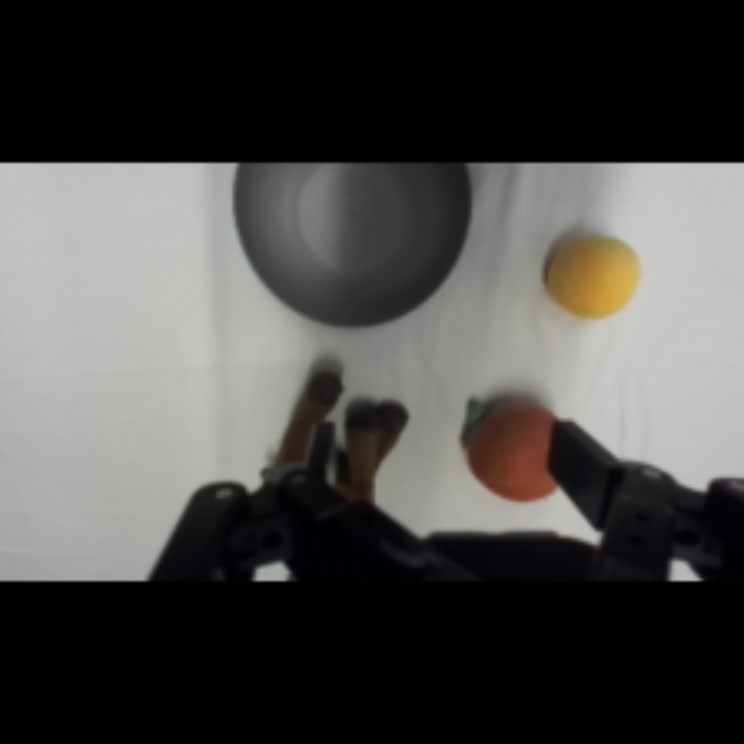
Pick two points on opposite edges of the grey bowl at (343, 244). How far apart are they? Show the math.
True span ≈ 18.9 cm
Edges: (244, 244), (463, 244)
Span in pixels = 463 − 244 = 219 px
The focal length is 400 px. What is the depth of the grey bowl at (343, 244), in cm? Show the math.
Distance from the camera = focal length × true span / span in pixels = 400 × 18.9 / 219 = 34.5 cm
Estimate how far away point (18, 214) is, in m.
0.350
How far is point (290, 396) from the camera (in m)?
0.404
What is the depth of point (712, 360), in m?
0.402
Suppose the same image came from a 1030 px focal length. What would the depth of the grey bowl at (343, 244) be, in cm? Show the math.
Distance from the camera = focal length × true span / span in pixels = 1030 × 18.9 / 219 = 88.9 cm
